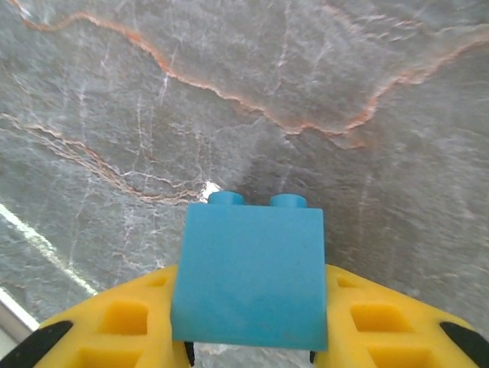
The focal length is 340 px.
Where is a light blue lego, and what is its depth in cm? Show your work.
Pixel: (251, 280)
Edges: (178, 263), (324, 274)
Size in pixels = √((324 - 178)² + (274 - 263)²) = 146 px
Real size ≈ 3.1 cm
Distance from the camera = focal length × real size / size in pixels = 340 × 3.1 / 146 = 7.2 cm
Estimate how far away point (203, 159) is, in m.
0.106
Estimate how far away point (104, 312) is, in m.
0.066
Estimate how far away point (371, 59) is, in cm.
9.2
